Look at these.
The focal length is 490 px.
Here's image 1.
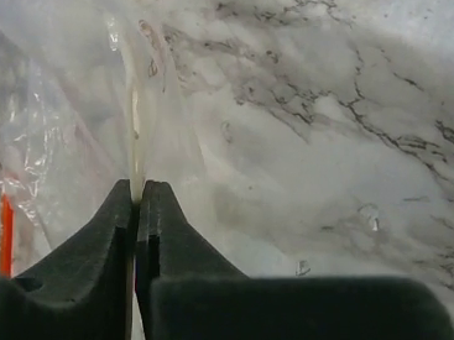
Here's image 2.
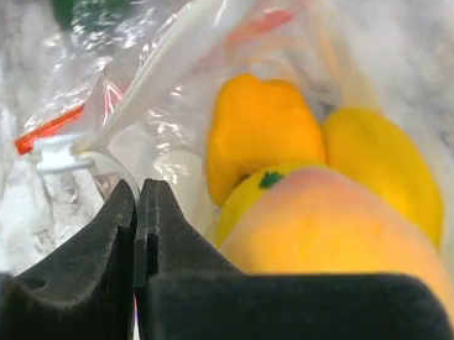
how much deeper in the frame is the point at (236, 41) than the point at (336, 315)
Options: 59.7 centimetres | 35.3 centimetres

35.3 centimetres

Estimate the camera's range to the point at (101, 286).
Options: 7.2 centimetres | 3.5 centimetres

7.2 centimetres

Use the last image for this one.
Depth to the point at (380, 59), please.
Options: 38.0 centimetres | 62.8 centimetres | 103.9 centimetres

38.0 centimetres

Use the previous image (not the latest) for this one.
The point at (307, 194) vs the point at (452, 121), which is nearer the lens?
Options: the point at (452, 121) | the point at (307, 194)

the point at (452, 121)

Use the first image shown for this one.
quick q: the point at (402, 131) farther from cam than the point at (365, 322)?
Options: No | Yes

Yes

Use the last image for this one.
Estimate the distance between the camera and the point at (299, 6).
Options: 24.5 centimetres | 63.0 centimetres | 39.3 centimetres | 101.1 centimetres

39.3 centimetres

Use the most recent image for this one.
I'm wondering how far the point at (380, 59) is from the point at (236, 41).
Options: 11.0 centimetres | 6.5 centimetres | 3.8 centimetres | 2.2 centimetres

11.0 centimetres

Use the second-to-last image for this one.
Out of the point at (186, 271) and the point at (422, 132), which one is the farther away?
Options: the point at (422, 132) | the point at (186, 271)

the point at (422, 132)

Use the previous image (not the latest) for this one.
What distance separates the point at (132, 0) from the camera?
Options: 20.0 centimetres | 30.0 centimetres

30.0 centimetres

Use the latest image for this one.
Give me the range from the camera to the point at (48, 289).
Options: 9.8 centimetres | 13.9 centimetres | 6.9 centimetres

6.9 centimetres

